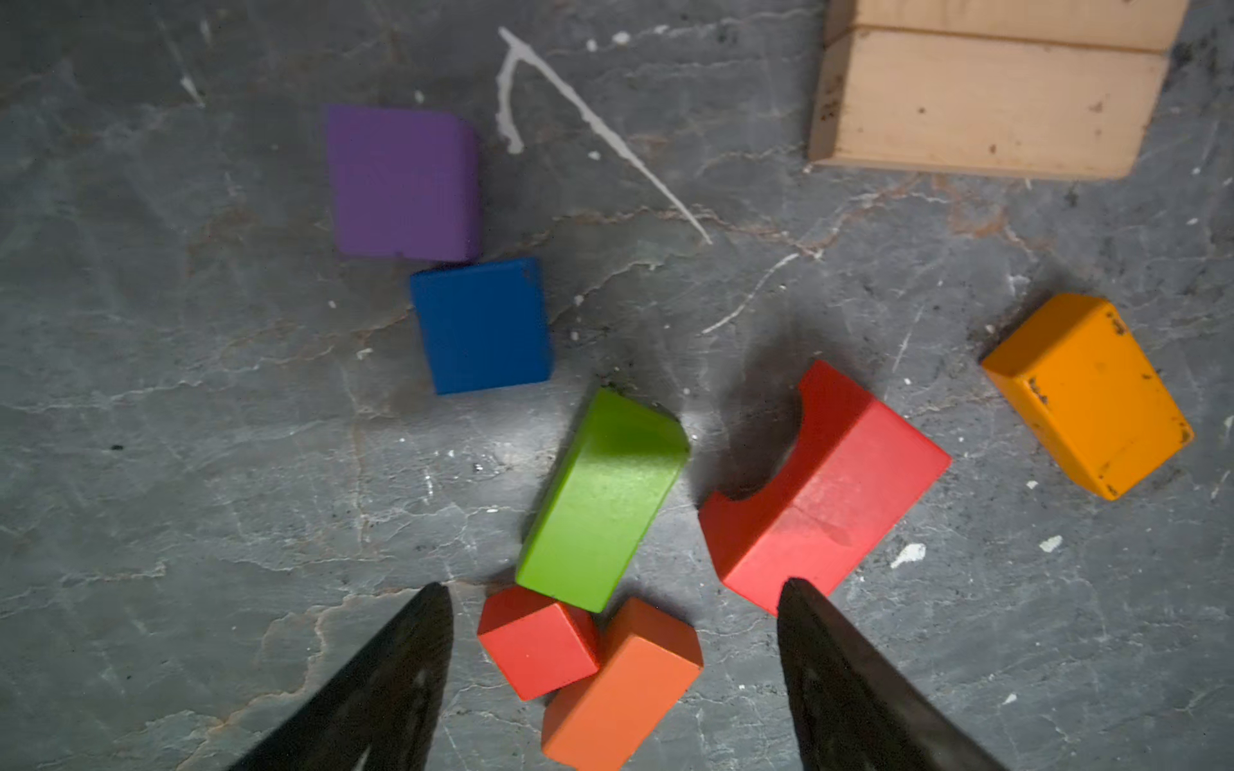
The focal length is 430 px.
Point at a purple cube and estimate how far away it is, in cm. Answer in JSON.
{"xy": [405, 156], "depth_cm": 9.5}
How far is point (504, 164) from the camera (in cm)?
11.1
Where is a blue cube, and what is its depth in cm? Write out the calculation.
Pixel: (477, 303)
Endpoints: (422, 334), (545, 317)
Size in pixels = √((545 - 422)² + (334 - 317)²) = 124 px
Real size ≈ 3.1 cm
Distance = focal length × real size / size in pixels = 430 × 3.1 / 124 = 10.8 cm
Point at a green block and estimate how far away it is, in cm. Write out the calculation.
Pixel: (627, 453)
Endpoints: (557, 598), (649, 409)
Size in pixels = √((649 - 557)² + (598 - 409)²) = 210 px
Real size ≈ 6.2 cm
Distance = focal length × real size / size in pixels = 430 × 6.2 / 210 = 12.7 cm
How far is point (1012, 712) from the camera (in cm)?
17.9
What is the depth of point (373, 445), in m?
0.132
